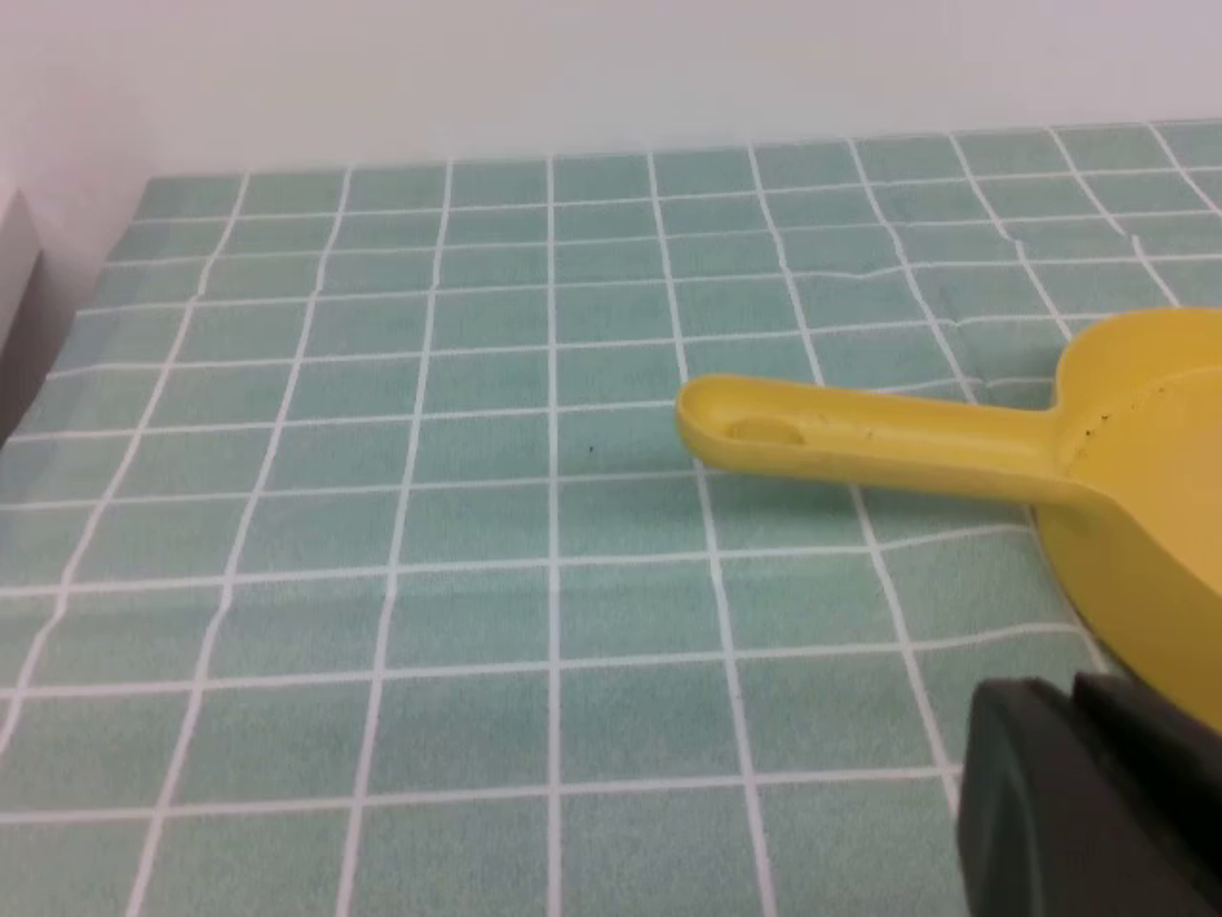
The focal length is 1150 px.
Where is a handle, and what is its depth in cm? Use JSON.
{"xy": [745, 425], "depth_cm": 30.4}
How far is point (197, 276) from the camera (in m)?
0.493
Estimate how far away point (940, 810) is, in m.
0.282
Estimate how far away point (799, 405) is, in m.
0.303
